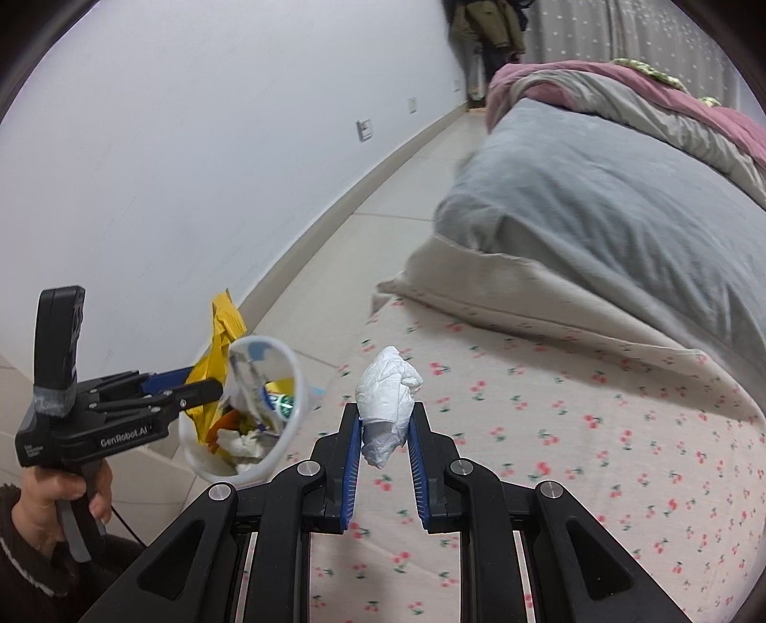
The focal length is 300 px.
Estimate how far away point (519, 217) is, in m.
0.201
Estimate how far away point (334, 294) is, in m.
0.809
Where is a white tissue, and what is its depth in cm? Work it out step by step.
Position in the image: (387, 388)
Opposite edges: (355, 398), (411, 414)
Span in pixels = √((411 − 355)² + (414 − 398)²) = 58 px
True span ≈ 2.3 cm
Distance = focal length × true span / span in pixels = 300 × 2.3 / 58 = 11.9 cm
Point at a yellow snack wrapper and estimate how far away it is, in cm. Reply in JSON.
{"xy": [230, 327], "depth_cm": 20.4}
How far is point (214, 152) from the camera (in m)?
0.516
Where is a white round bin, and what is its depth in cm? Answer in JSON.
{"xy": [206, 464], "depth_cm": 27.9}
